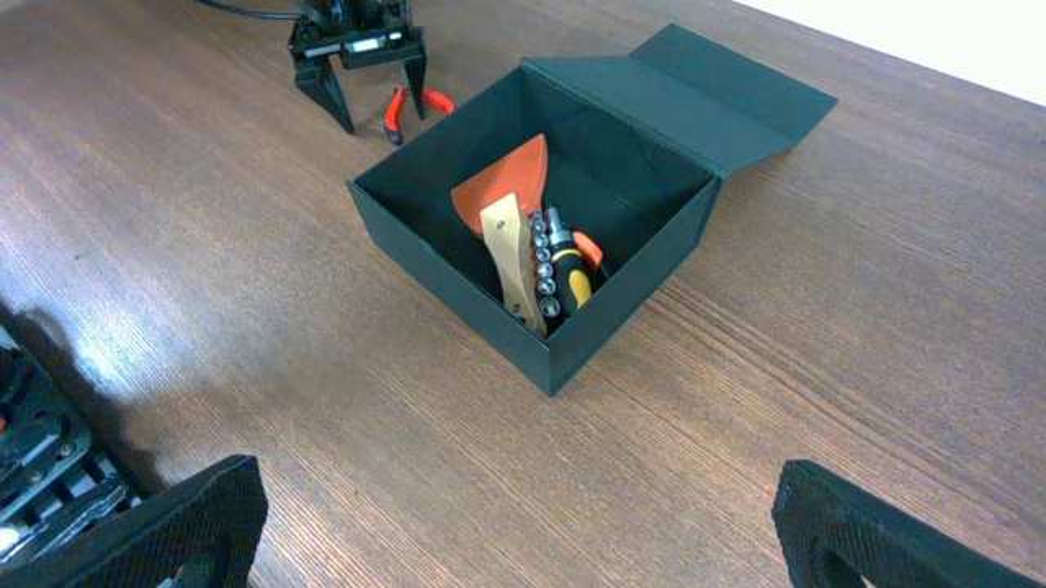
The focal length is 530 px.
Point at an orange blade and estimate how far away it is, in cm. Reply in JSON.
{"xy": [517, 172], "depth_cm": 43.4}
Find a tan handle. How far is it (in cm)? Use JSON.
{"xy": [507, 231], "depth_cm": 40.7}
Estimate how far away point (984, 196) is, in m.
0.452
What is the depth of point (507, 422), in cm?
36.9
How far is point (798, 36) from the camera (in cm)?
57.9
